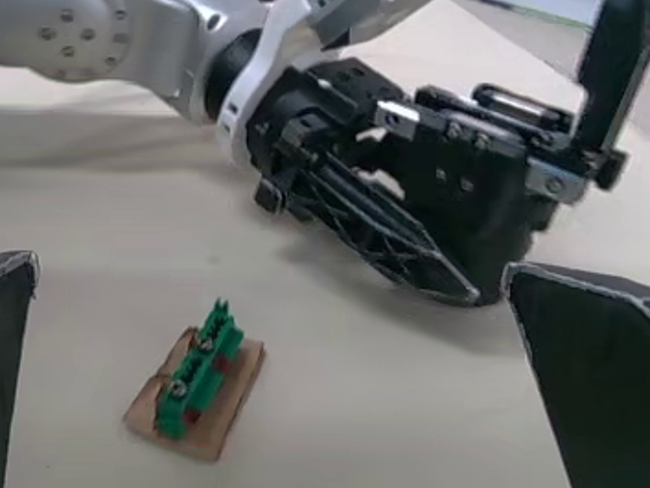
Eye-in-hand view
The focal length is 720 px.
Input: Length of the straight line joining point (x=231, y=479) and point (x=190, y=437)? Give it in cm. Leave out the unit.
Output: 1.7
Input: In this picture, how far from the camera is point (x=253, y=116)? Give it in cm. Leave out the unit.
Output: 28.2
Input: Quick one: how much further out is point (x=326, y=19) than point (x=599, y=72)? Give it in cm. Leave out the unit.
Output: 4.2
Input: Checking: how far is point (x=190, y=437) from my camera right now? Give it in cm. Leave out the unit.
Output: 20.6
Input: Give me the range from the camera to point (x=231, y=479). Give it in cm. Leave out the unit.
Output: 19.9
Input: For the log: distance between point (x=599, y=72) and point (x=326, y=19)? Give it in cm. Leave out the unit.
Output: 9.6
